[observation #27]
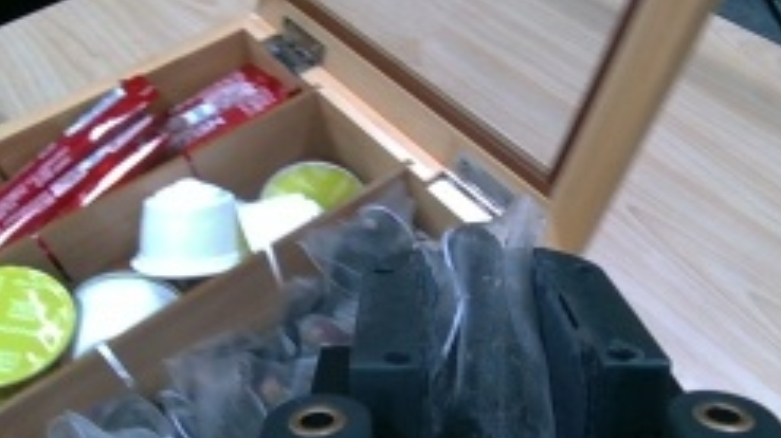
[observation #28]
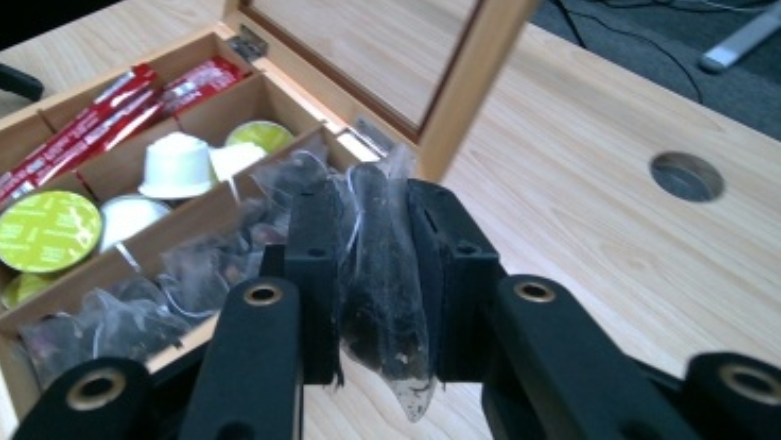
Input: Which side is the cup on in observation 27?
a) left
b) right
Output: a
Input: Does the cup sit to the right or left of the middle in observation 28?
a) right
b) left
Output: b
